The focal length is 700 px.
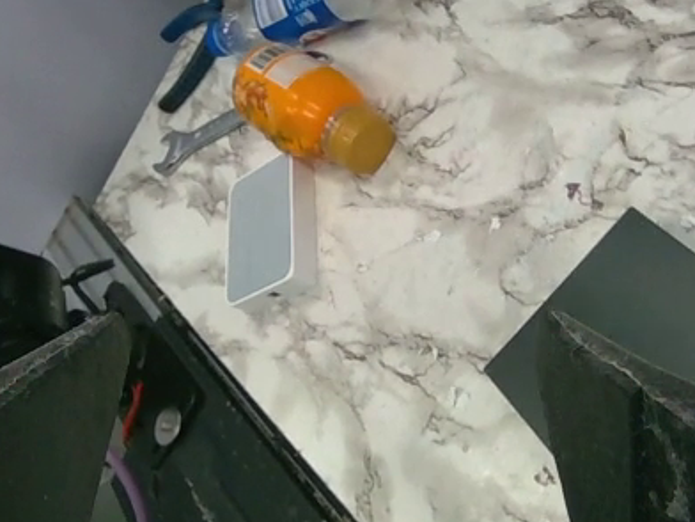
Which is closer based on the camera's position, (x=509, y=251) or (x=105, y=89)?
(x=509, y=251)

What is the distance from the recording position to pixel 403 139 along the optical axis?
17.62 inches

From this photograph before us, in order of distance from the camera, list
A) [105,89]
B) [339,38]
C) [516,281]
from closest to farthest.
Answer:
[516,281], [339,38], [105,89]

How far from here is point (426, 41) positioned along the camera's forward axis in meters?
0.462

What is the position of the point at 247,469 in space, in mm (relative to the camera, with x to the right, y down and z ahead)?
(-64, 133, 450)

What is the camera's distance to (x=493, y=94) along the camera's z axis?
40.6cm

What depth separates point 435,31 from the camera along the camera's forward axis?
460 millimetres

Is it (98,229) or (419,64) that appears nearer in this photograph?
(419,64)

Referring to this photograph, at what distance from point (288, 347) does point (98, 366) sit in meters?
0.328

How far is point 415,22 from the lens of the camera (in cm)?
47.7

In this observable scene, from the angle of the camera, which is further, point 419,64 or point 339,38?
point 339,38

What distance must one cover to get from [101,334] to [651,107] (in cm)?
29.2

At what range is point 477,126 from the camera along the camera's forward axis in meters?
0.407

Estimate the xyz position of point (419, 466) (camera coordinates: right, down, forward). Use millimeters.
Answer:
(37, 105, 361)

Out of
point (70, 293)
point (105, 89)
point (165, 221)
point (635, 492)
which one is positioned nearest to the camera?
point (635, 492)

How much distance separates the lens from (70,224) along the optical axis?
0.765 meters

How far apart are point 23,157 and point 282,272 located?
0.423 meters

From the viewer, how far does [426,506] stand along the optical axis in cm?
35.1

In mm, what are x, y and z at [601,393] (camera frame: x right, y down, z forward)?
(39, 20, 108)

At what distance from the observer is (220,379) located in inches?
19.85

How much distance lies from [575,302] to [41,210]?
0.639 m

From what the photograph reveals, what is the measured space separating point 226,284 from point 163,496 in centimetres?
15.7

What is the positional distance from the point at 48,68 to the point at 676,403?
0.737 metres
